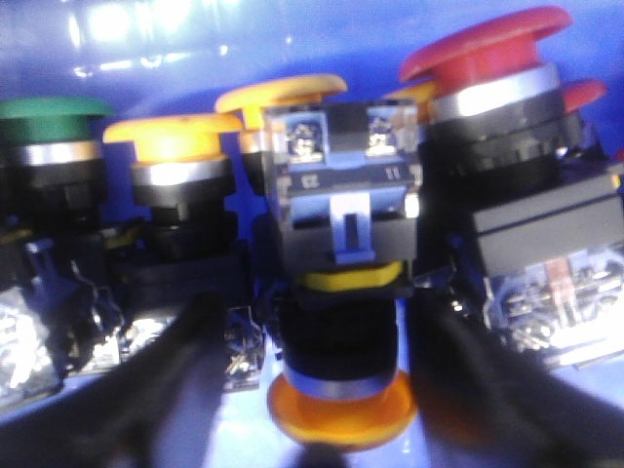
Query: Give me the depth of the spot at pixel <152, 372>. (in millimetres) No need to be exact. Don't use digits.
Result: eighty millimetres
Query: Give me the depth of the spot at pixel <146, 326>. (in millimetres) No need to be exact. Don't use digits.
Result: one hundred thirty-four millimetres
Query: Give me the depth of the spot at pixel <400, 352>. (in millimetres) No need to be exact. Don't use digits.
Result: one hundred thirty-one millimetres
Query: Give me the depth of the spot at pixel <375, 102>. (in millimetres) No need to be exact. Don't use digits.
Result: ninety-eight millimetres
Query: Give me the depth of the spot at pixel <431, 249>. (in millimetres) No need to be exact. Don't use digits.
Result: one hundred thirty-two millimetres
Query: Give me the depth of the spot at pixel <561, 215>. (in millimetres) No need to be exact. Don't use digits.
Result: one hundred four millimetres
